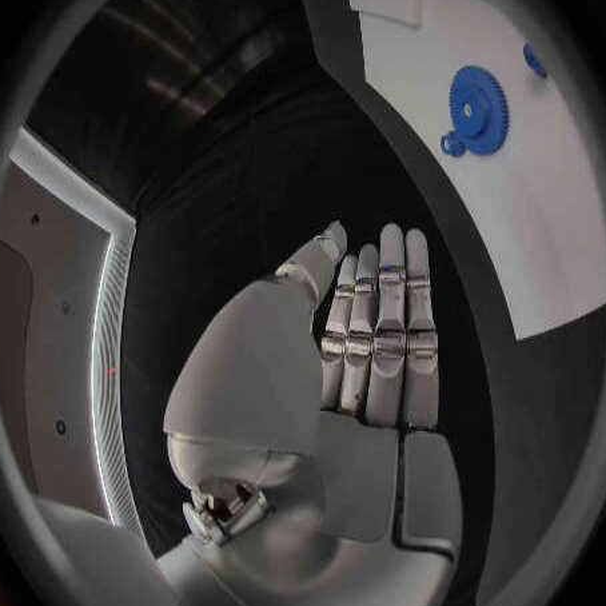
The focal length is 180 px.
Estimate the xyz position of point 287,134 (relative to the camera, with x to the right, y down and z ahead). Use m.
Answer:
(-0.079, -0.709, 0.789)

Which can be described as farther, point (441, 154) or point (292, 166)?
point (292, 166)

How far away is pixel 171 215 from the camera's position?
3.214ft

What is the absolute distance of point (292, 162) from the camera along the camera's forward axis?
2.415ft

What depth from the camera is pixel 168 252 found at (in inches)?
35.53

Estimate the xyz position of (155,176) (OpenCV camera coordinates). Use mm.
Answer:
(-1142, -789, 992)

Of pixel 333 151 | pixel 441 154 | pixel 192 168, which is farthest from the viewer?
pixel 192 168

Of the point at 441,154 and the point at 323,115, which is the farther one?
the point at 323,115

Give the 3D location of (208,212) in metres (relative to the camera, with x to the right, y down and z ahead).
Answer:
(-0.506, -0.390, 0.850)

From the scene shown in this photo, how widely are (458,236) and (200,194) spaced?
1191 millimetres

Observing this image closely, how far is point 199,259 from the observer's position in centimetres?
80.1

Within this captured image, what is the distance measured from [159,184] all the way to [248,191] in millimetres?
983

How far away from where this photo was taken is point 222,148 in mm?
944

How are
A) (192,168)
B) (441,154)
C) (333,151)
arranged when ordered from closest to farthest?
(441,154) < (333,151) < (192,168)

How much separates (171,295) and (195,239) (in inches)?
10.90

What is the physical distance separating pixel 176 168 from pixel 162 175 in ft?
0.44

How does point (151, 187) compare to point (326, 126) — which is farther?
point (151, 187)

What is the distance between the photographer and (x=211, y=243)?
0.80 metres

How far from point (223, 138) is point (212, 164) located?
21.1cm

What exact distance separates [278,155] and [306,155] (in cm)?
15.2

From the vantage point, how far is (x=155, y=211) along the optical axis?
3.540 feet

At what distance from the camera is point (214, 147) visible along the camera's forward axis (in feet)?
3.23

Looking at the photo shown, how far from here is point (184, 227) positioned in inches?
35.35
